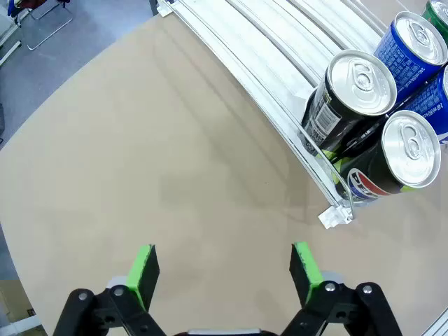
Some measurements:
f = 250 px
**Question:** distance camera the spot at pixel (164,309)
Report lengths in centimetres.
**Answer:** Looks like 24.9 centimetres.

**Question:** distance from the dark cans at (350,97) to the spot at pixel (296,47)? Report lengths in centimetres.
**Answer:** Straight line: 17.9 centimetres.

**Question:** What's the distance from my viewpoint to the dark cans at (350,97)? Report lengths in centimetres.
**Answer:** Roughly 14.2 centimetres.

**Question:** Tell me the distance from the viewpoint to the spot at pixel (181,39). Report lengths in centimetres.
**Answer:** 30.8 centimetres, roughly.

**Question:** Need the closer of the spot at pixel (296,47) and the spot at pixel (332,178) to the camera.
**Answer:** The nearer one is the spot at pixel (332,178).

**Question:** What distance is the spot at pixel (35,33) from the camera at? Report lengths in centimetres.
**Answer:** Close to 160.0 centimetres.

**Question:** Can you tell how far the spot at pixel (185,188) is from the camera? Report lengths in centimetres.
**Answer:** About 27.1 centimetres.

**Question:** Estimate depth: the spot at pixel (180,276). Report lengths in centimetres.
**Answer:** Approximately 25.4 centimetres.

